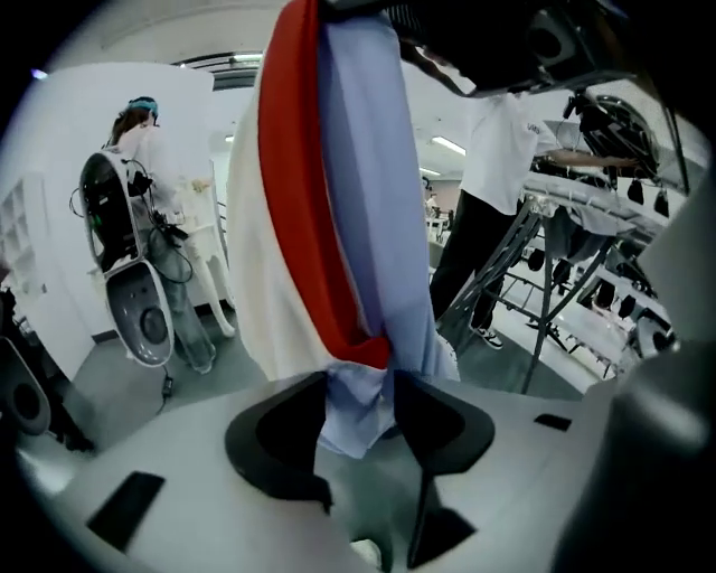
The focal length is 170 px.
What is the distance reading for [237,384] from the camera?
29.35 inches

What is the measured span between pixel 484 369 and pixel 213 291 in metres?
1.768

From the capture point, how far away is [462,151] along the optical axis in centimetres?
274.9

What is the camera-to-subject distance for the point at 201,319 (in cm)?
117.6

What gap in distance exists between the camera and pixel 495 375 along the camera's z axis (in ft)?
2.558

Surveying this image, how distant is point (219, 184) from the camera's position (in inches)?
100.64

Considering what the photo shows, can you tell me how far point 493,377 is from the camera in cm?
76.8

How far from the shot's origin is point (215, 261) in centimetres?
107.9

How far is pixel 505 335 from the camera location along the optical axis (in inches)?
42.30

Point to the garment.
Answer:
[335,202]

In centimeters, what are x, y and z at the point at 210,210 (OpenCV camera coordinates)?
(-112.3, -58.6, 98.8)

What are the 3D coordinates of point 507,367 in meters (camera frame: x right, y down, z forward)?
(0.964, 0.518, 0.812)
